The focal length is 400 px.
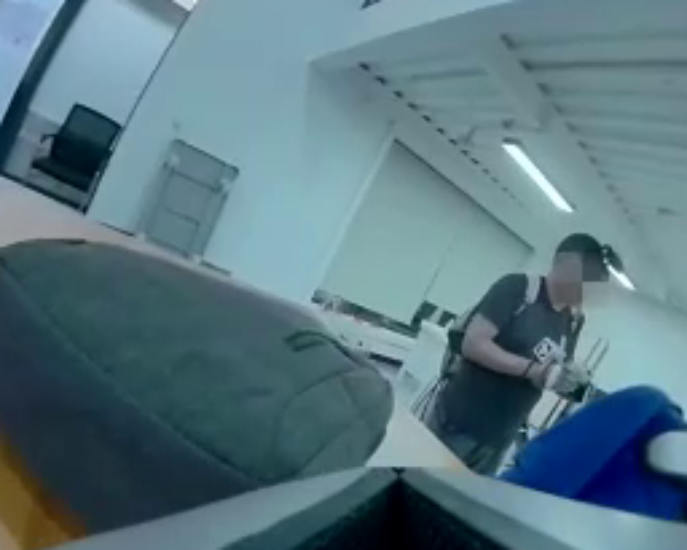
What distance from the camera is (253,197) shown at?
12.886 ft

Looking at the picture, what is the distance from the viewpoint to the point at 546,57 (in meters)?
2.328

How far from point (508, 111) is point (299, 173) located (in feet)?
6.942

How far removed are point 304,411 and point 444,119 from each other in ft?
14.844

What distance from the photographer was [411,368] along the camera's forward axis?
5.247m

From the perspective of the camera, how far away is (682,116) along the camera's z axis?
1976 millimetres

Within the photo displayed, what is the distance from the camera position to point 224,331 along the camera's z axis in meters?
0.277

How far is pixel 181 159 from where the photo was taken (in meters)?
3.462

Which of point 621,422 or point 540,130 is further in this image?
point 540,130

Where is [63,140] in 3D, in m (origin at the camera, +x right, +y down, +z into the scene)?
(-2.435, -1.129, 3.090)

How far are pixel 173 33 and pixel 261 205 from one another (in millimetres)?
1878

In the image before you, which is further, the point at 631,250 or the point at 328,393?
the point at 631,250

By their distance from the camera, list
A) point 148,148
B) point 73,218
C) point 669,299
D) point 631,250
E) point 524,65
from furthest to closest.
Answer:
point 669,299 > point 631,250 > point 148,148 > point 524,65 > point 73,218

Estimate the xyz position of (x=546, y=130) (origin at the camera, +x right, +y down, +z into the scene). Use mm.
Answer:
(1592, -1160, 2858)

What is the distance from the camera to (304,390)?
0.267m

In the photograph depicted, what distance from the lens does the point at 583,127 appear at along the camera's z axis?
111.59 inches

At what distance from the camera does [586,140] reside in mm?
2999

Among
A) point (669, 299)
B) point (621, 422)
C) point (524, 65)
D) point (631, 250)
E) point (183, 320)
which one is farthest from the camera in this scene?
point (669, 299)

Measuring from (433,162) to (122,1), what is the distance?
12.338 feet

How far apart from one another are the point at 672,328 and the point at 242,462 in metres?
6.966

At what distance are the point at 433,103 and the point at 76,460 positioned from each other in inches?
172.42

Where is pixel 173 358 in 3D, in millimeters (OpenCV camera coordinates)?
(-101, 49, 231)

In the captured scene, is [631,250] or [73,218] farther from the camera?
[631,250]
